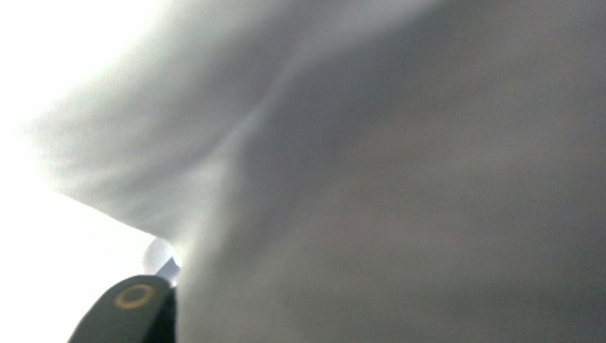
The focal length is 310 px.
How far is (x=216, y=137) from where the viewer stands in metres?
0.115

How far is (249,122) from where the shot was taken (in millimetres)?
116

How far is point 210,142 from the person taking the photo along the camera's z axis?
11.5cm
